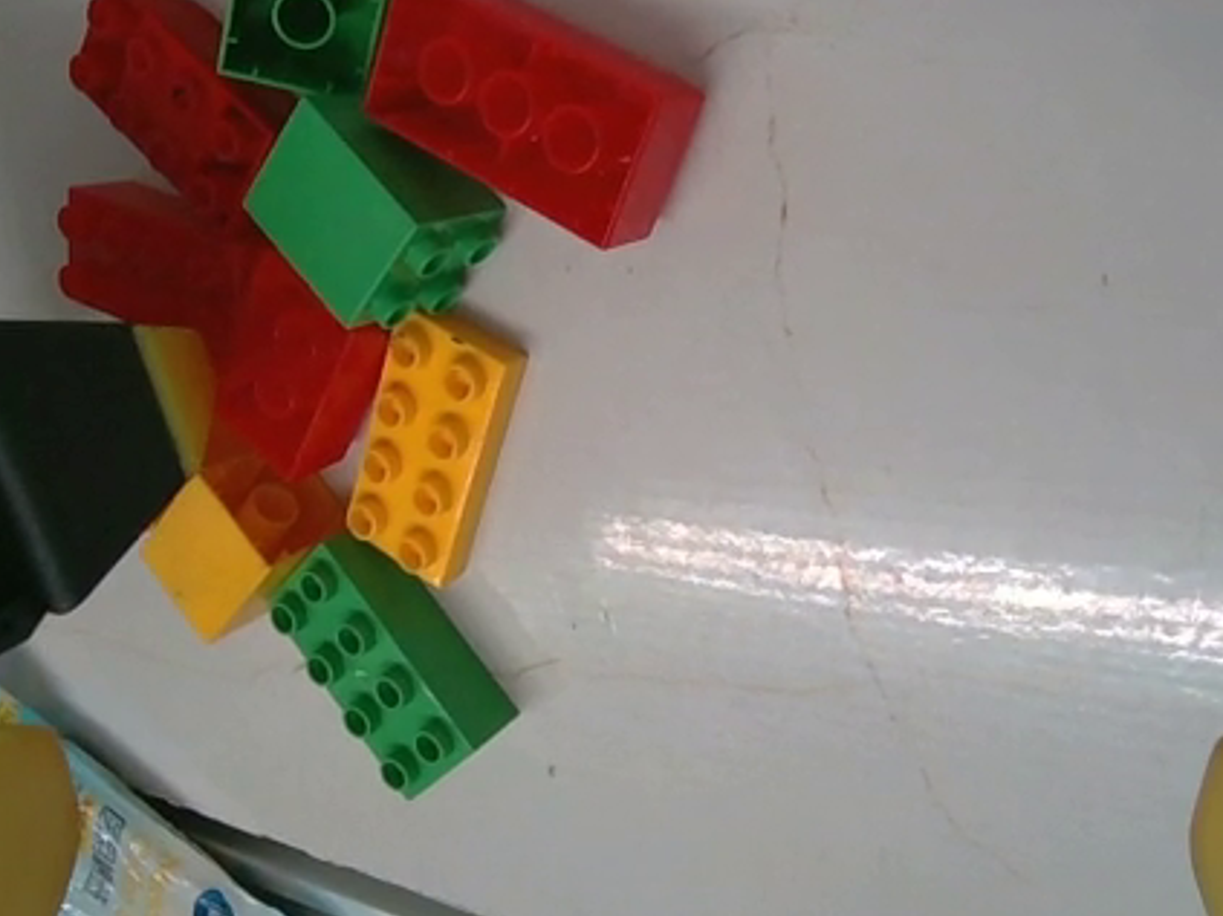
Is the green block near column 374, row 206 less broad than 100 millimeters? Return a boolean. true
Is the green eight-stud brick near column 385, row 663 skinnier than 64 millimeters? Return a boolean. true
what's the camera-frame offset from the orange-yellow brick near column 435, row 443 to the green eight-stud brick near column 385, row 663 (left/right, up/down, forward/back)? 14 millimeters to the left / 54 millimeters down / 14 millimeters forward
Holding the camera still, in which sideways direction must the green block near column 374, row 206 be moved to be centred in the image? right
